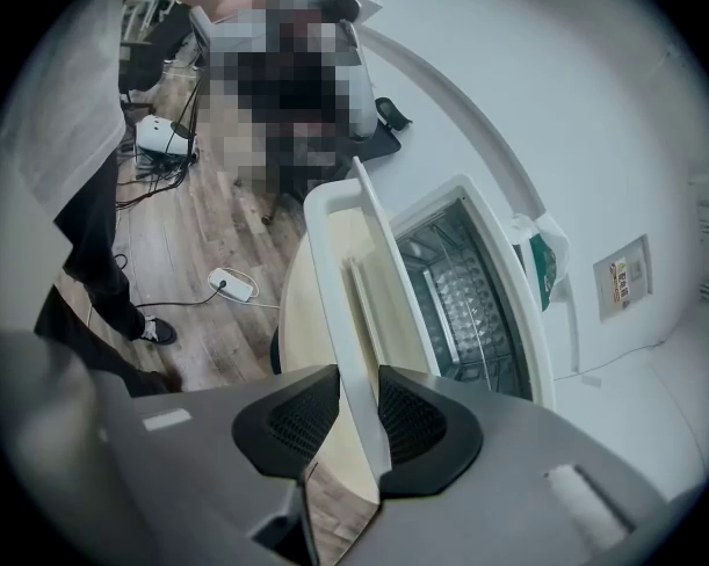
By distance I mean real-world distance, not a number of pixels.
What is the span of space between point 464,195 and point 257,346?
98.6cm

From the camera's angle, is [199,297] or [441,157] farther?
[441,157]

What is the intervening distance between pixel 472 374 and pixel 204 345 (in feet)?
3.297

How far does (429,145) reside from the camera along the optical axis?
0.985 meters

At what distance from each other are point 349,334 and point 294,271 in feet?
0.644

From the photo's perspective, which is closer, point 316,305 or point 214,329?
point 316,305

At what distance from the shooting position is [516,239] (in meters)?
0.183

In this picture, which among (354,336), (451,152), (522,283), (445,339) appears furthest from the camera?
(451,152)

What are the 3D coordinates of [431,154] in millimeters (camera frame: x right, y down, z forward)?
(532, -907, 1006)

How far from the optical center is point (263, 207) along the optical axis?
113.2cm

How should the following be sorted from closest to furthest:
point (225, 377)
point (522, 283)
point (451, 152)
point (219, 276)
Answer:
point (522, 283) → point (225, 377) → point (219, 276) → point (451, 152)

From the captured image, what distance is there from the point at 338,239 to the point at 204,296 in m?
0.786

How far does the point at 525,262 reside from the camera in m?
0.186

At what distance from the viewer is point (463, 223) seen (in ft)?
0.765

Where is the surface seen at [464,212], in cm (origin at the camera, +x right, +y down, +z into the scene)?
(15.2, -9.7, 20.7)

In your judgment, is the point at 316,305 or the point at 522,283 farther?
the point at 316,305

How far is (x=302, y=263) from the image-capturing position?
29.1cm

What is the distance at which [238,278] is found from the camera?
2.776 feet

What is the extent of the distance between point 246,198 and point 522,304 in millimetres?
1444

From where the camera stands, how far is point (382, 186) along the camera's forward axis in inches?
50.57

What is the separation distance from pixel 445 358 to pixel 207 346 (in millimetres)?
938

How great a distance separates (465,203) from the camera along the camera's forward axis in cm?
19.5

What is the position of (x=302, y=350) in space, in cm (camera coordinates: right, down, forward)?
(-7.3, 9.5, 23.2)
